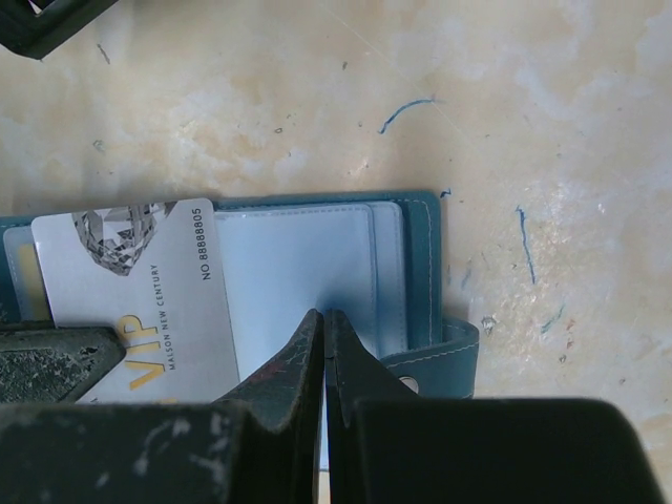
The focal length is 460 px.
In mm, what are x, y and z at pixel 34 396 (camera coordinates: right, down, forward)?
(-94, 45, 140)

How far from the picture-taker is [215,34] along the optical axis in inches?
5.68

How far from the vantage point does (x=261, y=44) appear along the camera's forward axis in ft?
0.466

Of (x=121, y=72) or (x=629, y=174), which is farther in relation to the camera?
(x=121, y=72)

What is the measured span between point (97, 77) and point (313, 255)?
97 millimetres

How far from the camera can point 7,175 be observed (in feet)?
0.571

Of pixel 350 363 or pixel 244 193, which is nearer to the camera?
pixel 350 363

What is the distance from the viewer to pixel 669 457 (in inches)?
5.69

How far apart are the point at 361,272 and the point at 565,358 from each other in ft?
0.233

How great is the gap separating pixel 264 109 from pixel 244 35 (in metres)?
0.023

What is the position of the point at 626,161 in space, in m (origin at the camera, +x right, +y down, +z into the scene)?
(0.083, -0.026, 0.127)

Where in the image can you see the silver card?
(141,289)

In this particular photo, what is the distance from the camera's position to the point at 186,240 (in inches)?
5.98

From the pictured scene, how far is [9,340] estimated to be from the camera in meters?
0.135

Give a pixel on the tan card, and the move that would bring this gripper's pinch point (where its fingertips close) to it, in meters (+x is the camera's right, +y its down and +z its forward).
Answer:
(32,286), offset (-0.098, -0.010, 0.000)

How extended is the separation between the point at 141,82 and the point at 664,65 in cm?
15.8

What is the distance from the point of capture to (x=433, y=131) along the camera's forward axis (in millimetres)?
137

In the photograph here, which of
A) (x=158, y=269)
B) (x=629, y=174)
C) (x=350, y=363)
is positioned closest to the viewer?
(x=350, y=363)

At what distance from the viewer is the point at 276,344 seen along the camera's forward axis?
16.0 centimetres
